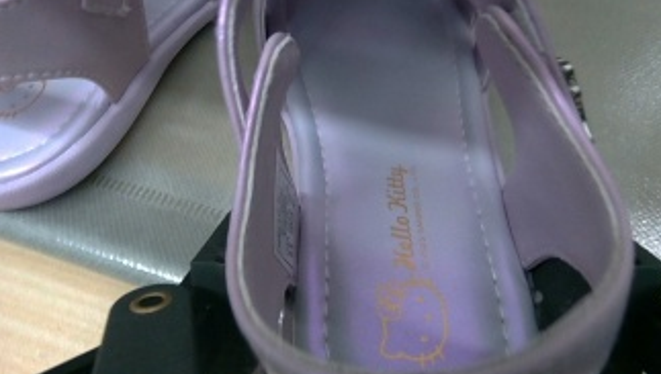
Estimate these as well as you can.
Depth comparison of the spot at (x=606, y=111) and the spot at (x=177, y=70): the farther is the spot at (x=177, y=70).
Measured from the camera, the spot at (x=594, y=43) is 147 mm away.
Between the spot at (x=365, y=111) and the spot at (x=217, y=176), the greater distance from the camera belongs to the spot at (x=217, y=176).
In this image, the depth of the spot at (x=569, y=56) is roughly 145 mm.
